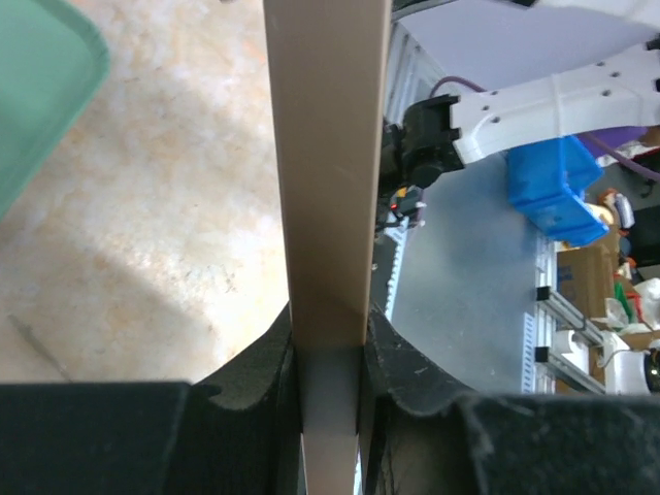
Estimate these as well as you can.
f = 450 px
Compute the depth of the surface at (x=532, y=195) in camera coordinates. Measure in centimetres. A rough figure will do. around 83 centimetres
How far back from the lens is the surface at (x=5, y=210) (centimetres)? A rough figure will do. around 33 centimetres
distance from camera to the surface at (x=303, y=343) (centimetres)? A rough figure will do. around 10 centimetres
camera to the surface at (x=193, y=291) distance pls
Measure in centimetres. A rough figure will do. around 42 centimetres
